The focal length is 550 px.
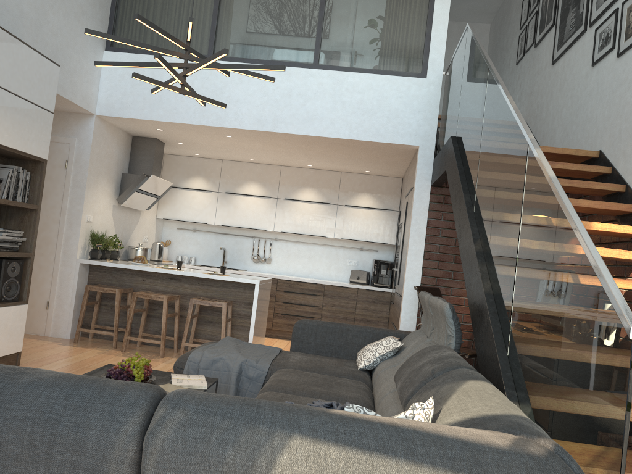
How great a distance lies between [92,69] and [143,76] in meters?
3.22

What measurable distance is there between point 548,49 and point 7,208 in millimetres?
5696

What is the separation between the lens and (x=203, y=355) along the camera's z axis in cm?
367

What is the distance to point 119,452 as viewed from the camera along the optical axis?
129cm

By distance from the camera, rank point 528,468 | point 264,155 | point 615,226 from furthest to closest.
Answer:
point 264,155 → point 615,226 → point 528,468

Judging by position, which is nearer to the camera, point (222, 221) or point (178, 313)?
point (178, 313)

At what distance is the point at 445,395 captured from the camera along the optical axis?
196cm

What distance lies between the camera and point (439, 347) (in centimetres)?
281

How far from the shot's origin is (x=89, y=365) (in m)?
4.72

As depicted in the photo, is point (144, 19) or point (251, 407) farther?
point (144, 19)

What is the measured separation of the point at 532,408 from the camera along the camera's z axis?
6.47 ft

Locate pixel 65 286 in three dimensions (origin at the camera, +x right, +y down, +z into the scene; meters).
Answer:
(-2.65, 0.53, 5.80)

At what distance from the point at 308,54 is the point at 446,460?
16.8 ft

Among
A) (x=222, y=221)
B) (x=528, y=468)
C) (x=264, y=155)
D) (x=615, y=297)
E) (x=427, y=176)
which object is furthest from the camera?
(x=222, y=221)

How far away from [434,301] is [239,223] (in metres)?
4.88

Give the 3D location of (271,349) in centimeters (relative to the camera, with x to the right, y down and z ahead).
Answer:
(-33, 83, 405)

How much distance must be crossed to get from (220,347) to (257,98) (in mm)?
2908

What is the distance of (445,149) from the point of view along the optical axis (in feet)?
15.6

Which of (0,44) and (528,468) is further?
(0,44)

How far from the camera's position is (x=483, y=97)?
11.6ft

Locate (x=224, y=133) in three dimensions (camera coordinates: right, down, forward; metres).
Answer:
(-1.02, -1.15, 6.06)

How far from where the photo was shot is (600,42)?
464 centimetres

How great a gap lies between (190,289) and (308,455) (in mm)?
4840
